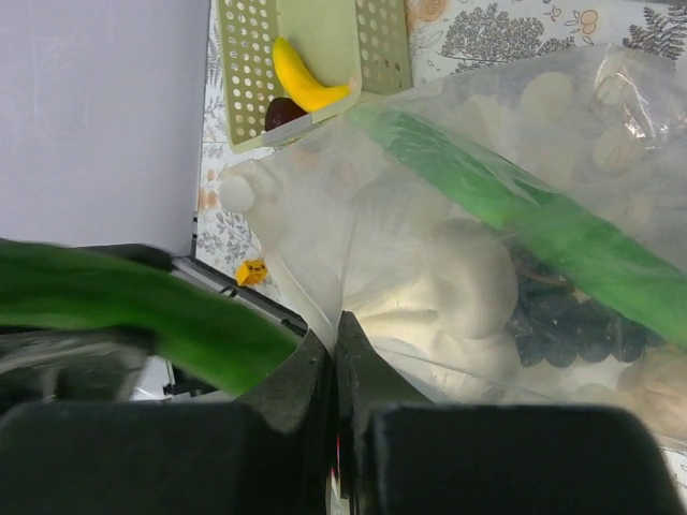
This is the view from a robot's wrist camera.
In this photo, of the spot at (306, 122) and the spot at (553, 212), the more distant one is the spot at (306, 122).
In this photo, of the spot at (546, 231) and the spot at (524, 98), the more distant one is the spot at (524, 98).
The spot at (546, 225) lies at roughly thirty centimetres from the camera.
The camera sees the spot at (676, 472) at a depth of thirty-one centimetres.
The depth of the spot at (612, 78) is thirty-two centimetres.
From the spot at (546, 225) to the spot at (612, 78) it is twelve centimetres.
